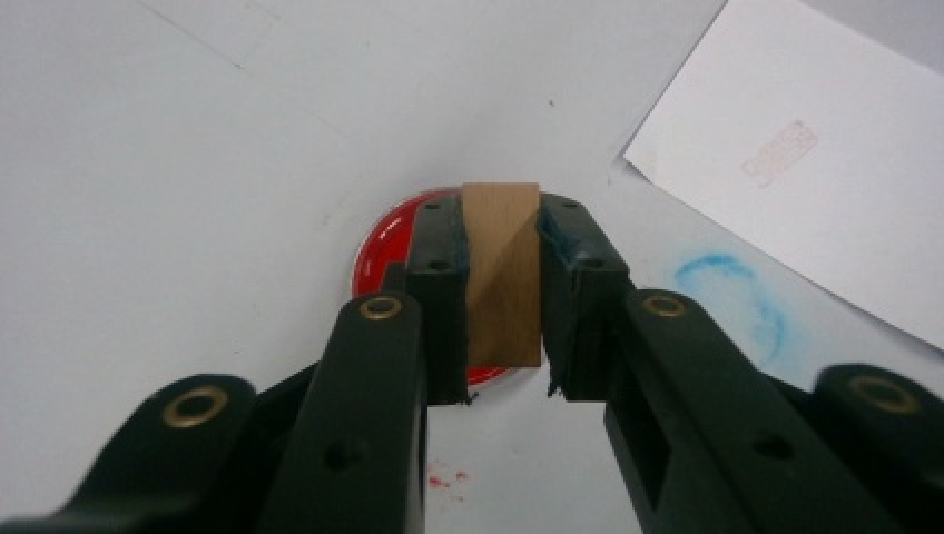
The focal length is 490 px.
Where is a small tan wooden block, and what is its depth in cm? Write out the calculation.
Position in the image: (499, 205)
Endpoints: (500, 183), (500, 366)
Size in the image = 366 - 183 = 183 px
True size ≈ 3.8 cm
Depth = focal length * true size / size in the image = 490 * 3.8 / 183 = 10.2 cm
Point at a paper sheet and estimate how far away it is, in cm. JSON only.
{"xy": [791, 134], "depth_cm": 19.8}
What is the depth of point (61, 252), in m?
0.217
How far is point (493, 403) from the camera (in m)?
0.190
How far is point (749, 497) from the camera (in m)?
0.046
